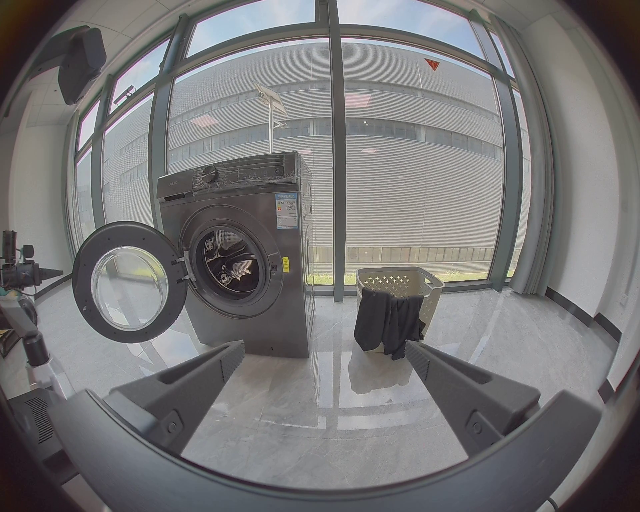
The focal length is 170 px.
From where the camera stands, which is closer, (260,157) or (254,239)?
(260,157)

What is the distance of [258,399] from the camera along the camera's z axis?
1.753 ft

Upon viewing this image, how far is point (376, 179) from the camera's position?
106.7 cm

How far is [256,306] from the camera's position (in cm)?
64.8

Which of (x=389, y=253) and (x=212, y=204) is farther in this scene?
(x=389, y=253)

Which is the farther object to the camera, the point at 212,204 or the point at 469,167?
the point at 469,167

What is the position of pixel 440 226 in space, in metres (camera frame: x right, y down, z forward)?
(0.915, -0.221, 1.149)

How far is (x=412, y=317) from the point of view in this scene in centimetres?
64.2

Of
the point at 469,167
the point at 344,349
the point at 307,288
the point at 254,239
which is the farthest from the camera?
the point at 469,167

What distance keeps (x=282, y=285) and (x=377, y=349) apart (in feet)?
1.786

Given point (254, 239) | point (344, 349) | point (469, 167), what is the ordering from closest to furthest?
point (254, 239)
point (344, 349)
point (469, 167)

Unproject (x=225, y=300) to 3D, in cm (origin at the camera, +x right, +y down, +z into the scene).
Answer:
(-39.4, 18.8, 65.4)

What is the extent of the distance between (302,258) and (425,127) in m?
1.233

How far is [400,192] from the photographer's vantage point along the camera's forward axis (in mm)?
1086

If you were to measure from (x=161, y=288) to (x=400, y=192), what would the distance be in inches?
55.16

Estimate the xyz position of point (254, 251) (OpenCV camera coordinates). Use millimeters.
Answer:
(-226, -15, 574)

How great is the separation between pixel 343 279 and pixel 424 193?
2.764ft

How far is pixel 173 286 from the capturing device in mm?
551

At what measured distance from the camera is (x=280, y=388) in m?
0.593

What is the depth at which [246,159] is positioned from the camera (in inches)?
18.81

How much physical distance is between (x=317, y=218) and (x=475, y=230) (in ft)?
4.312

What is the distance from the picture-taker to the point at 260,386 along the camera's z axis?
59.2cm

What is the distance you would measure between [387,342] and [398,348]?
8.7 centimetres
